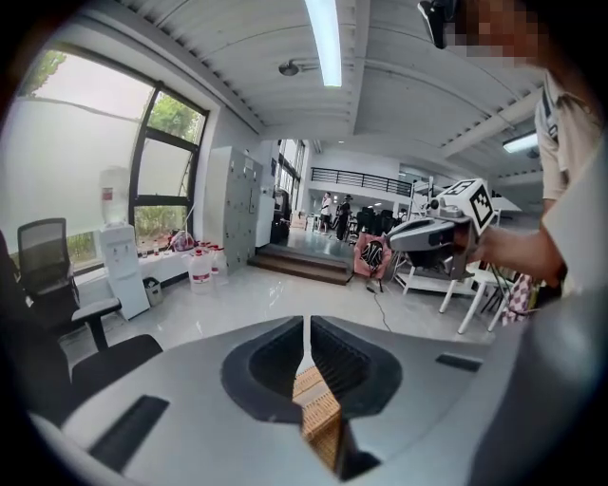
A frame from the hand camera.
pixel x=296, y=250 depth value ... 10 feet.
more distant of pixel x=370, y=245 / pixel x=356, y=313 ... Pixel x=370, y=245.
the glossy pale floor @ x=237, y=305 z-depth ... 5 feet.
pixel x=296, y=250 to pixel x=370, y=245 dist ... 5 feet.
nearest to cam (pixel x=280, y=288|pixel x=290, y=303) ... Pixel x=290, y=303.
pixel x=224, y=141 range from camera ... 6 feet.
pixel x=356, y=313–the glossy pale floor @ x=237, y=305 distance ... 5 feet.
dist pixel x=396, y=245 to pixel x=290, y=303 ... 6 feet.
